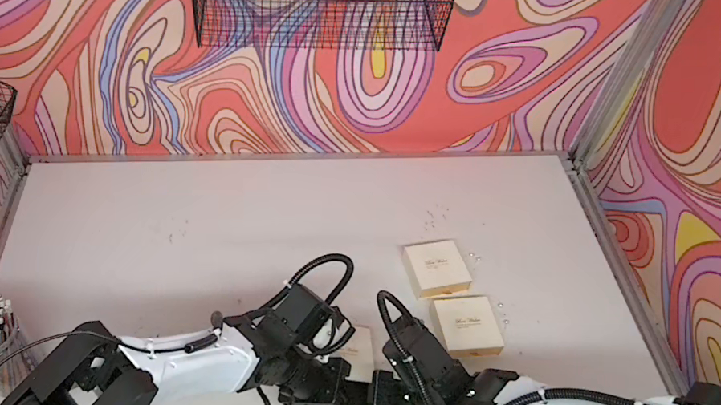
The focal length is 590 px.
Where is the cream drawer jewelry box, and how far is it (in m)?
(437, 267), 1.016 m
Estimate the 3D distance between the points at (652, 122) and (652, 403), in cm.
72.5
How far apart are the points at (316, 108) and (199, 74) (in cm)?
24.2
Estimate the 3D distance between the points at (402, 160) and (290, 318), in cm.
60.3
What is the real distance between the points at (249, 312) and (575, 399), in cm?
36.6
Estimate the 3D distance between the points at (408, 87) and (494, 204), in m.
0.283
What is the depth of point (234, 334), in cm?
65.8
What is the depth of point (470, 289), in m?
1.014
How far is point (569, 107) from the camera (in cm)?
118.1
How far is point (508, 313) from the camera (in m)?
0.995
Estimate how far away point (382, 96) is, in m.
1.156
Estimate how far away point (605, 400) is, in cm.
54.0
